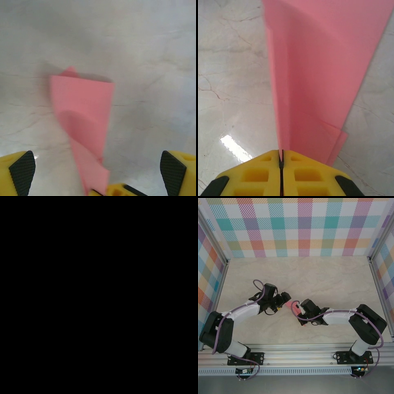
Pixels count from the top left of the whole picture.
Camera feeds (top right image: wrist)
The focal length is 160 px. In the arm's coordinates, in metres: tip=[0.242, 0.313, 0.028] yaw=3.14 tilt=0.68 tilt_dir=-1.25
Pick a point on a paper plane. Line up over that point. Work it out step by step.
Paper plane: pixel (321, 69)
Where the gripper would land: (288, 154)
Gap right in the image: about 0.026 m
Gap up in the image: about 0.058 m
Image right, in the arm's axes = (cos(yaw), sin(yaw)) = (cos(3.14), sin(3.14)) = (-1.000, 0.002)
Image up, in the arm's axes = (-sin(yaw), cos(yaw)) = (-0.002, -1.000)
Move = gap right * image right + gap up * image up = 0.026 * (-1.000, 0.002) + 0.058 * (-0.002, -1.000) = (-0.026, -0.058) m
New position = tip + move = (0.242, 0.313) + (-0.026, -0.058) = (0.216, 0.255) m
Distance to move = sqrt((-0.026)^2 + (-0.058)^2) = 0.064 m
Lined up before moving (within 0.02 m)? 0.064 >= 0.02, so no
